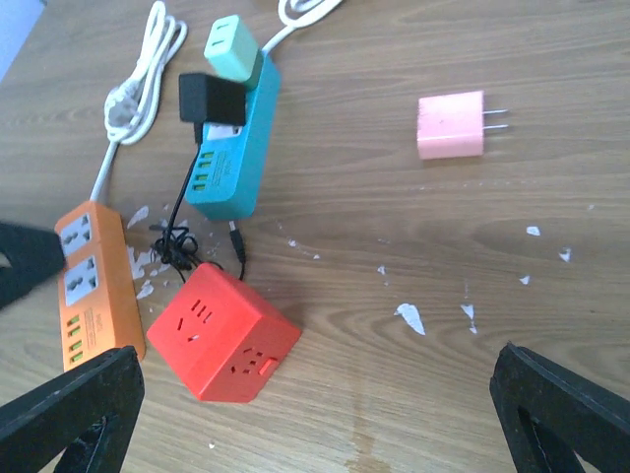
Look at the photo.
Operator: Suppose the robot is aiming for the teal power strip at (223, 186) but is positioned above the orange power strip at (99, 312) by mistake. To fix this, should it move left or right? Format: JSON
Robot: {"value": "right"}
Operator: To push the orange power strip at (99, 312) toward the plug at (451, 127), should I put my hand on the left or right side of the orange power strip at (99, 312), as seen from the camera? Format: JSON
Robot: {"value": "left"}
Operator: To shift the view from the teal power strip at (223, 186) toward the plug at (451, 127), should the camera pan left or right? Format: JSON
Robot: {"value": "right"}
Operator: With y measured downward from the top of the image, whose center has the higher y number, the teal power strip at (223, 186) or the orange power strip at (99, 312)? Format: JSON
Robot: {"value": "the orange power strip"}
